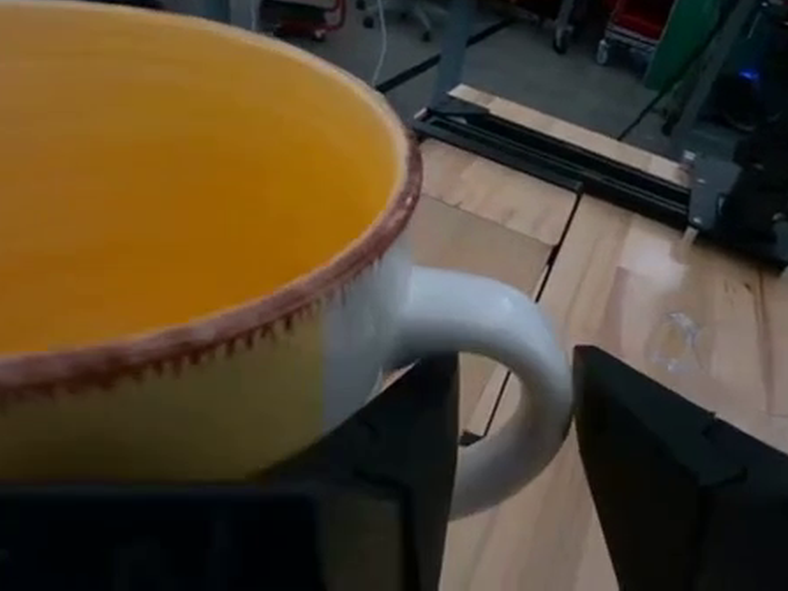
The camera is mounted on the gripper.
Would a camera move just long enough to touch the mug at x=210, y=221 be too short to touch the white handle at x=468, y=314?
no
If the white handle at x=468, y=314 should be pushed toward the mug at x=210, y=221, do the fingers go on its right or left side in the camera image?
right
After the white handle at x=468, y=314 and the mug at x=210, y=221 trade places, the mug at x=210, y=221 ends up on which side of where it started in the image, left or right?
right
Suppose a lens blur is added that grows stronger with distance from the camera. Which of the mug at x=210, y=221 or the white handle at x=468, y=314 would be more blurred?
the mug
